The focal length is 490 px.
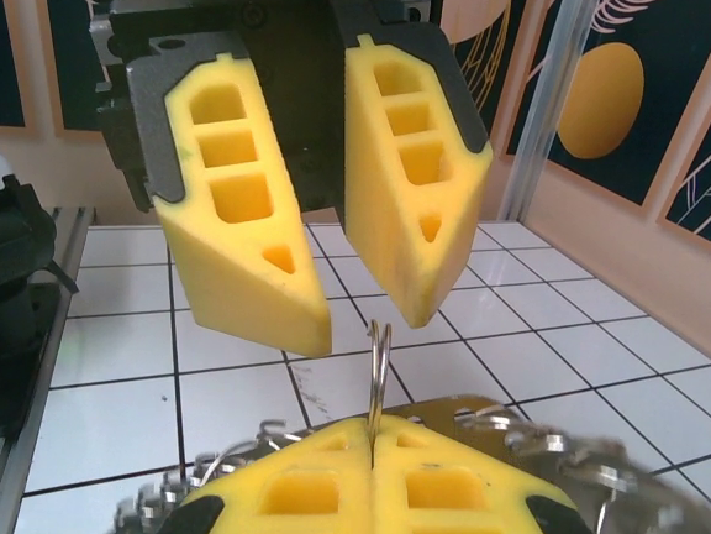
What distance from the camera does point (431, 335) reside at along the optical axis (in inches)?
21.30

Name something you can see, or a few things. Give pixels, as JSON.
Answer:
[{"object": "small silvery split ring", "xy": [375, 365]}]

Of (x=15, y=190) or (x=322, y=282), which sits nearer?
(x=15, y=190)

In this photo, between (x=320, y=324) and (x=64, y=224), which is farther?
(x=64, y=224)

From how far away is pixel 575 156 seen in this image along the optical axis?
814 mm

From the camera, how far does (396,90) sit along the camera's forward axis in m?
0.118

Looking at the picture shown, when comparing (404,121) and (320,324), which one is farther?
(404,121)

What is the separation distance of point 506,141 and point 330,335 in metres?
0.866

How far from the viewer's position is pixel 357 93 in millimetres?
111

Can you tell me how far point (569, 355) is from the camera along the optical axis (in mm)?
545

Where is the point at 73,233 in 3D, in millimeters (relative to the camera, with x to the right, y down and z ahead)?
(-361, -44, 625)

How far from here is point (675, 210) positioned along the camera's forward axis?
2.154ft

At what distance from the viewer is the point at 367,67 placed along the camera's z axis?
0.112 meters

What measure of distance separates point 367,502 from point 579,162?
85.7 cm

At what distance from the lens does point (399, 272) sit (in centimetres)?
10.5

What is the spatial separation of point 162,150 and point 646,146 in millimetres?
769

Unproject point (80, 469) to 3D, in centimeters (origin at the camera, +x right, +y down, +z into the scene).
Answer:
(-19.2, 14.1, 34.0)

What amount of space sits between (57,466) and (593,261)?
0.758 m
